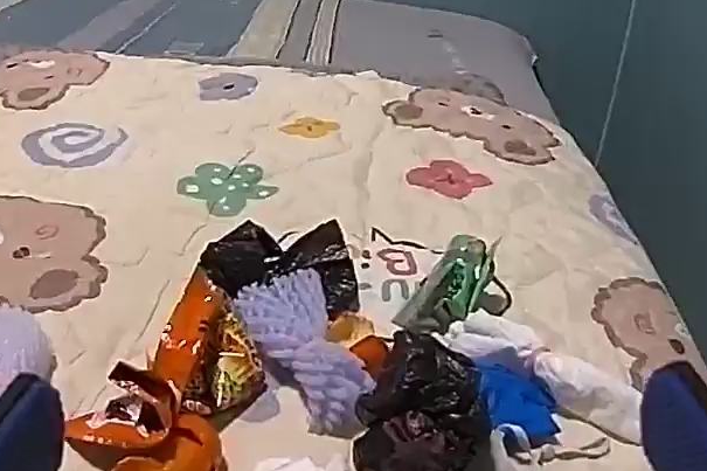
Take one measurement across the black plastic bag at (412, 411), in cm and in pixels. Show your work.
Actual size ≈ 6.9 cm
Edge pixels: (357, 411), (485, 411)
Size in pixels = 485 − 357 = 128 px
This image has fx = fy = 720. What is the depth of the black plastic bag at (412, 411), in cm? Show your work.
Depth = focal length × actual size / size in pixels = 720 × 6.9 / 128 = 38.8 cm
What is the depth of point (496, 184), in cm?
73.6
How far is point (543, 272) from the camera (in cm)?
59.0
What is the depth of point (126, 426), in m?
0.354
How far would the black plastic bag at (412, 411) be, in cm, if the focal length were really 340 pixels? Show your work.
Depth = focal length × actual size / size in pixels = 340 × 6.9 / 128 = 18.3 cm
